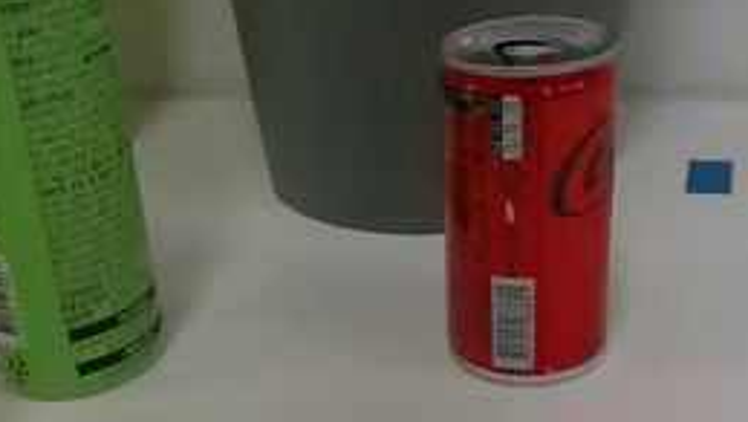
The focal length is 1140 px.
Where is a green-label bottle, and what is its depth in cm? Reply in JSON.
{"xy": [1, 18], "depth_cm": 31.6}
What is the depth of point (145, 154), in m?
0.580
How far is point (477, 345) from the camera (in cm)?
36.3
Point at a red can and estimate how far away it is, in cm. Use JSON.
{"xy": [529, 128], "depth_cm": 31.8}
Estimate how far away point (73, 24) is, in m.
0.328
